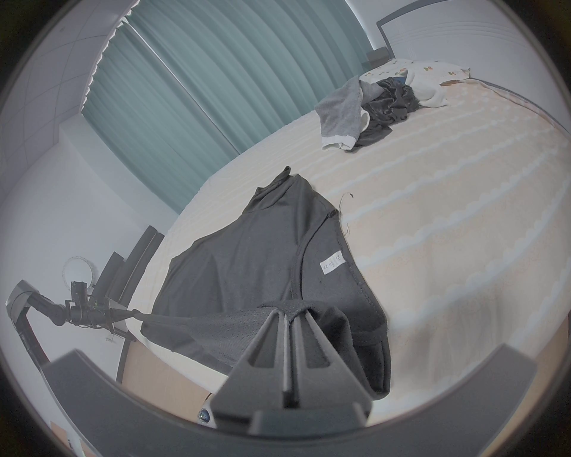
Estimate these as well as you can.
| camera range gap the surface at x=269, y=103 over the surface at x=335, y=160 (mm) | 854 |
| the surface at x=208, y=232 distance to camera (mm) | 493 |
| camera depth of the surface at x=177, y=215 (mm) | 2283 |
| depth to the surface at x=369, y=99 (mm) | 302 |
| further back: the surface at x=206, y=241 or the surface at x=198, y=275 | surface at x=206, y=241 |
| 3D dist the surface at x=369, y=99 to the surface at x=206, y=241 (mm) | 614 |
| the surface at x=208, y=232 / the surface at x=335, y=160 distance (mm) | 447 |
